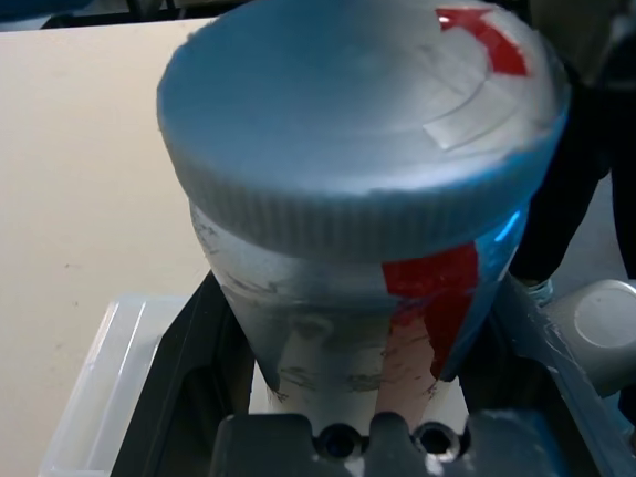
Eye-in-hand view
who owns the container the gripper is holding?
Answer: I can't tell who owns it from the photo.
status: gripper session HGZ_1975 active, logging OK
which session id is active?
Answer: The active session is HGZ_1975.
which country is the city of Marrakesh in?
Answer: Morocco
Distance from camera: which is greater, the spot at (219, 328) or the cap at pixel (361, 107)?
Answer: the spot at (219, 328)
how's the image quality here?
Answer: A bit soft, with a bluish tint
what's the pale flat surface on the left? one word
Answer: Table
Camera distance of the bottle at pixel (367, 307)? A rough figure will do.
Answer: around 6cm
